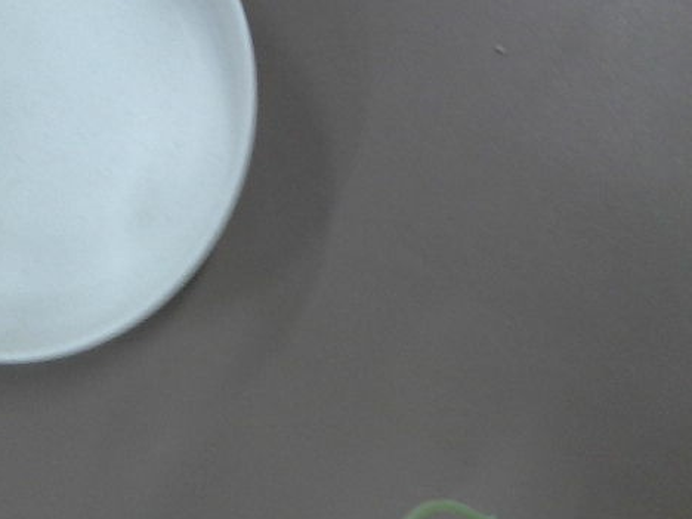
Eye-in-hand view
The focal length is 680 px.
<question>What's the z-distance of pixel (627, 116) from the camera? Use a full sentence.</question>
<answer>The camera sees pixel (627, 116) at a depth of 266 mm.</answer>
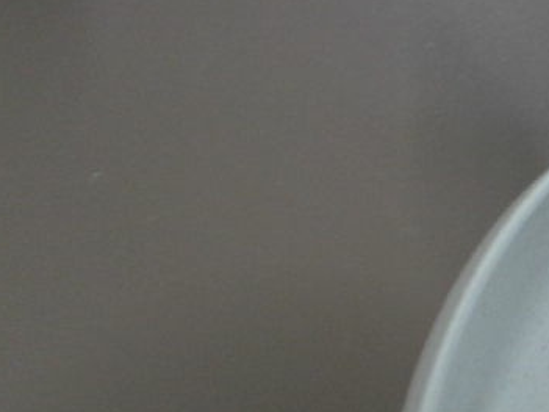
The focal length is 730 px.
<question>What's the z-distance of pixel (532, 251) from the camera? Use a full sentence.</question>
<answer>The camera sees pixel (532, 251) at a depth of 178 mm.</answer>
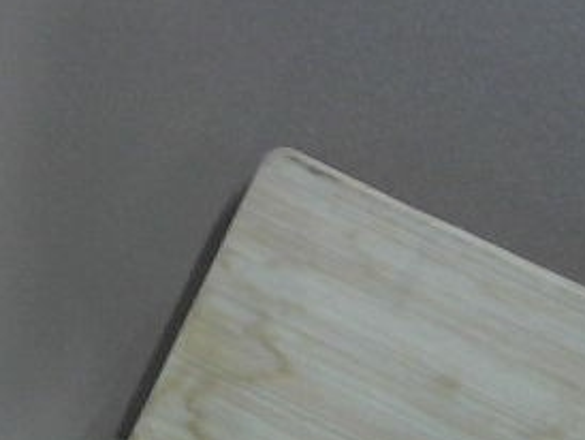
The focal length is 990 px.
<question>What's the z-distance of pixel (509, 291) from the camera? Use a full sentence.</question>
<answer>The camera sees pixel (509, 291) at a depth of 171 mm.</answer>
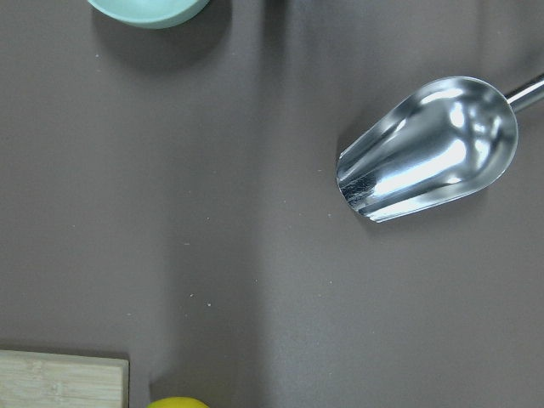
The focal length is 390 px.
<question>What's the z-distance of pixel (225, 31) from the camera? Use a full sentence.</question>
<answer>The camera sees pixel (225, 31) at a depth of 369 mm.</answer>
